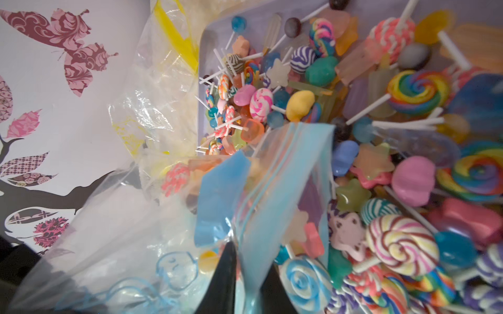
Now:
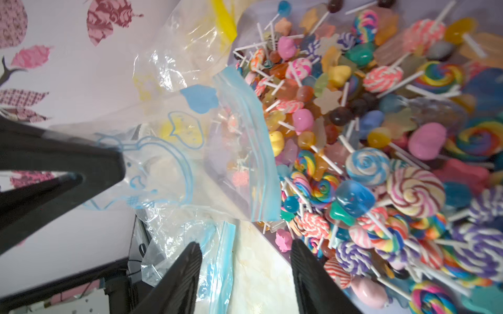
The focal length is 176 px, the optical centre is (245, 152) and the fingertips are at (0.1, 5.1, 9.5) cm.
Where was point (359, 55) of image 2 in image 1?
[319, 74]
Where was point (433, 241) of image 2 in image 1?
[443, 308]
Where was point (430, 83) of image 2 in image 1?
[407, 101]
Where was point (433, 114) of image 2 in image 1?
[414, 146]
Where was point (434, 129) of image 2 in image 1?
[418, 167]
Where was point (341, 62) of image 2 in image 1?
[301, 85]
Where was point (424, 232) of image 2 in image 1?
[429, 296]
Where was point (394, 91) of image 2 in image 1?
[367, 115]
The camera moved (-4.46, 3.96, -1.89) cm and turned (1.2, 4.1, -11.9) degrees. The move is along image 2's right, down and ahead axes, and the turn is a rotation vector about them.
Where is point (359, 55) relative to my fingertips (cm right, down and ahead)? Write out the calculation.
Match in image 1: (319, 74)
Lens distortion: small
Without the rotation = (319, 74) rotated by (-1.2, -4.1, 11.9) degrees = (318, 96)
Parallax in x = 318 - 359 = -41 px
Pixels from centre = 318 - 245 = 73 px
Depth = (focal length * move right - pixels from centre * move ahead) / parallax = (176 * (-4.46) - 73 * (-1.89)) / (-41) = (-784.96 - (-137.97)) / (-41) = -646.99 / (-41) = 15.8 cm
Right of the camera ~ 10.2 cm
Down from the camera ~ -8.1 cm
From the fingertips = (right, down, depth) - fingertips = (10.2, -8.1, 15.8) - (0.1, 5.1, 9.5) = (10.1, -13.2, 6.3) cm
Between the fingers? no
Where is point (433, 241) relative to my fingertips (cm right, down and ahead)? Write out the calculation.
Match in image 1: (443, 308)
Lens distortion: small
Without the rotation = (443, 308) rotated by (-1.2, -4.1, 11.9) degrees = (386, 339)
Parallax in y = 339 - 241 = 98 px
Pixels from centre = 339 - 152 = 187 px
Depth = (focal length * move down - pixels from centre * move ahead) / parallax = (176 * 3.96 - 187 * (-1.89)) / 98 = (696.96 - (-353.43)) / 98 = 1050.39 / 98 = 10.7 cm
Right of the camera ~ 11.4 cm
Down from the camera ~ 5.1 cm
From the fingertips = (right, down, depth) - fingertips = (11.4, 5.1, 10.7) - (0.1, 5.1, 9.5) = (11.3, 0.0, 1.2) cm
Between the fingers? no
